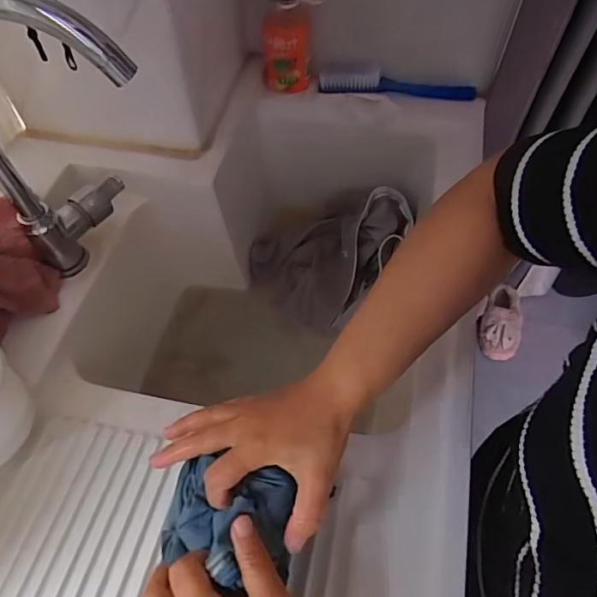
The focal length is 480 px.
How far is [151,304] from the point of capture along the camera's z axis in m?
0.70

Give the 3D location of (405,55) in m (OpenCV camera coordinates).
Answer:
(0.156, -0.354, 0.692)

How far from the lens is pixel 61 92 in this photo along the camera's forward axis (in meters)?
0.61

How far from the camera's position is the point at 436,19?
652 mm

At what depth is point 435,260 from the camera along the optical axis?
0.37 m

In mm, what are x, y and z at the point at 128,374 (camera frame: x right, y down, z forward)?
(-235, 105, 667)

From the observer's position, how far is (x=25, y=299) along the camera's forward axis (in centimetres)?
53.2

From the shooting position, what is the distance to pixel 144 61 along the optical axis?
0.56 meters

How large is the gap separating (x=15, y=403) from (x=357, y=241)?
49.5cm

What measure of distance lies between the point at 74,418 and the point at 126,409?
0.181 feet

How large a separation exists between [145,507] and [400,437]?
0.25 metres

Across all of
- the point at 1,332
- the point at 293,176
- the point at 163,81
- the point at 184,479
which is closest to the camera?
the point at 184,479

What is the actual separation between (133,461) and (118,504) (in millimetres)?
40

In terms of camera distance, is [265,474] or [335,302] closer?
[265,474]

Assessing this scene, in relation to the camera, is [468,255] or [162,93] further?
[162,93]

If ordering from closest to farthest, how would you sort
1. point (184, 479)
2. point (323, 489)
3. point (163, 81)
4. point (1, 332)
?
point (323, 489)
point (184, 479)
point (1, 332)
point (163, 81)

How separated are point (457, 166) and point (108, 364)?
593 mm

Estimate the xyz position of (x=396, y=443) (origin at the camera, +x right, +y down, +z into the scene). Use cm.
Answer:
(9.3, 13.8, 45.5)

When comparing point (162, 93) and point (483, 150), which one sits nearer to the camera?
point (162, 93)

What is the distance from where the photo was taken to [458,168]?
747 millimetres

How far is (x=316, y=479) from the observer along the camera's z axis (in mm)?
349

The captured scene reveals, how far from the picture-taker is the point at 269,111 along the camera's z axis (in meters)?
0.74

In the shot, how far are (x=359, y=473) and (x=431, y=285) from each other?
7.61 inches
